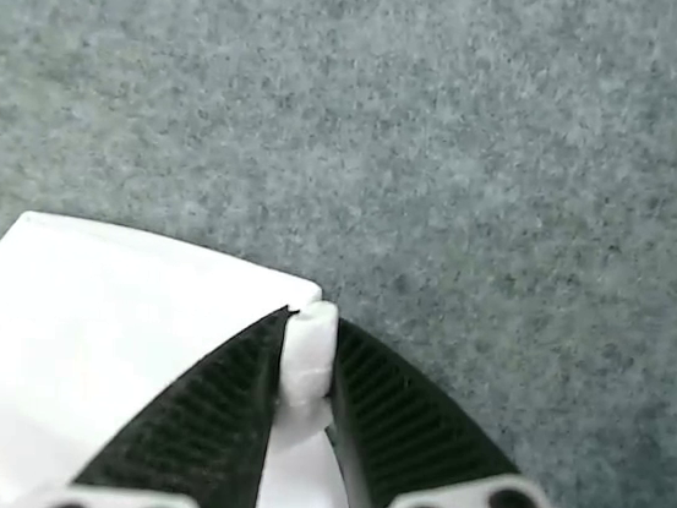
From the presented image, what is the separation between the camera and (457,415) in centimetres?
9.8

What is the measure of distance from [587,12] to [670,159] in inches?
1.56

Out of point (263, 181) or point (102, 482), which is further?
point (263, 181)

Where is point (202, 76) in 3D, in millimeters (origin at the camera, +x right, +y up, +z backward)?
(-32, 42, -131)

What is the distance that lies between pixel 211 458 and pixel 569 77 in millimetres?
113

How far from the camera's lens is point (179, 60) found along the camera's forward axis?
131 millimetres

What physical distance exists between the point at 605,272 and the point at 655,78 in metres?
0.047

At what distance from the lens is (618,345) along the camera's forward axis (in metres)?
0.135

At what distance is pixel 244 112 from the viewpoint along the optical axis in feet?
0.432

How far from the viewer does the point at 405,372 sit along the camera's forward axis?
0.365ft

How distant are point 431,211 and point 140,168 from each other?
0.070 m

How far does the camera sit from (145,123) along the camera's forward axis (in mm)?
132

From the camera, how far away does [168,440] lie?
3.53 inches

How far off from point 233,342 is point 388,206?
0.048m

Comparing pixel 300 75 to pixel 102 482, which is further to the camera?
pixel 300 75

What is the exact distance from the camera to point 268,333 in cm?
12.2

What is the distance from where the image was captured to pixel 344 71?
0.131 meters

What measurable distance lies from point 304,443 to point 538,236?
7.5 cm

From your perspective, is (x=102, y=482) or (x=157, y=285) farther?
(x=157, y=285)

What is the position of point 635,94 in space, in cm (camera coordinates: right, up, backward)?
(7.0, 3.7, -13.0)

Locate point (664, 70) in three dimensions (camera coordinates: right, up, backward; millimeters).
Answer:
(76, 43, -130)
